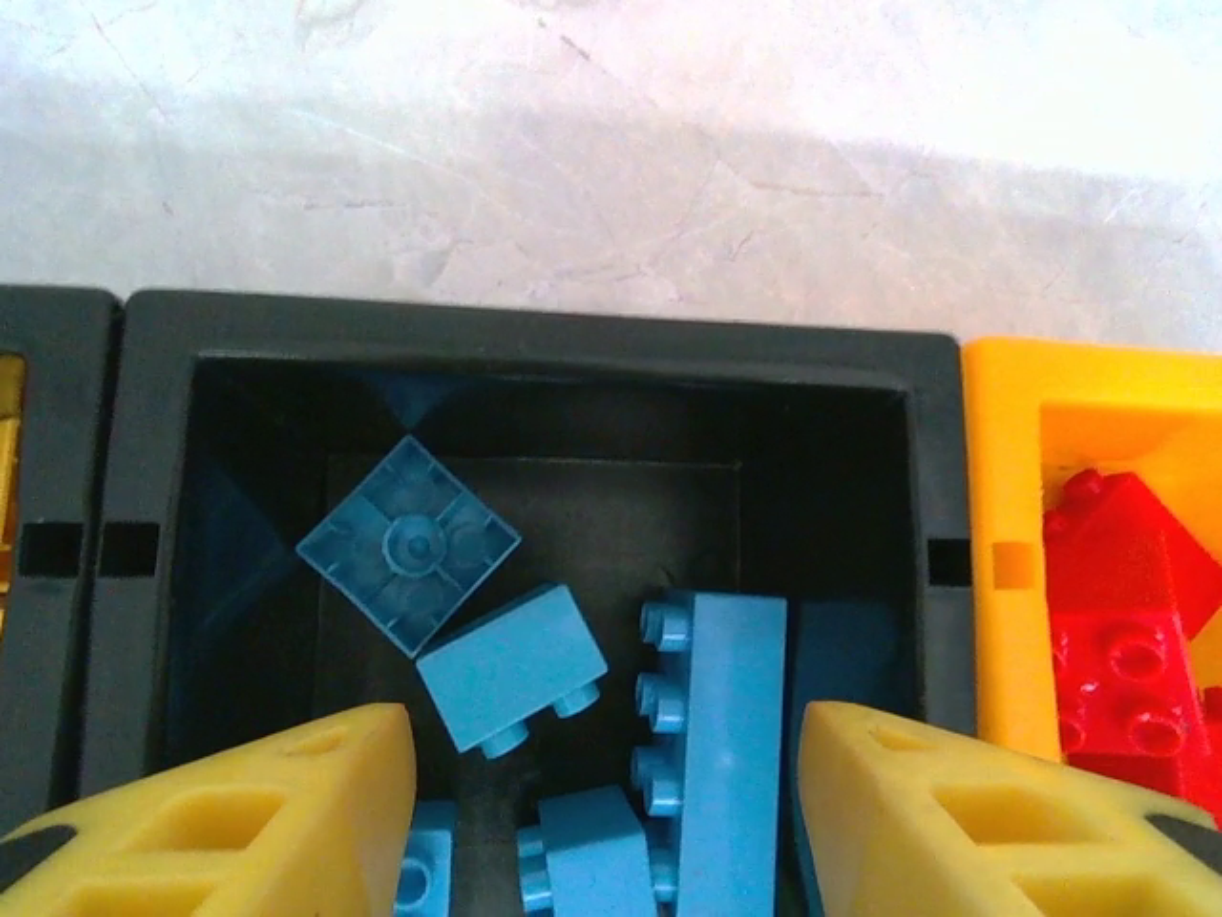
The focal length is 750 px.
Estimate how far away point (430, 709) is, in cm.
16.6
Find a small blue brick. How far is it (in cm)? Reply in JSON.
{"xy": [417, 889], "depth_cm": 13.8}
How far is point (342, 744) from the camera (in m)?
0.078
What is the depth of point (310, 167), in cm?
18.5
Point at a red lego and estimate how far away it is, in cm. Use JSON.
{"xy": [1117, 553], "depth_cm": 17.6}
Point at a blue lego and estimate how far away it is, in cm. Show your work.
Location: (409, 543)
Edges: (354, 603), (463, 487)
Size in the image = √((463 − 354)² + (603 − 487)²) = 159 px
Real size ≈ 3.1 cm
Depth = focal length × real size / size in the image = 750 × 3.1 / 159 = 14.6 cm
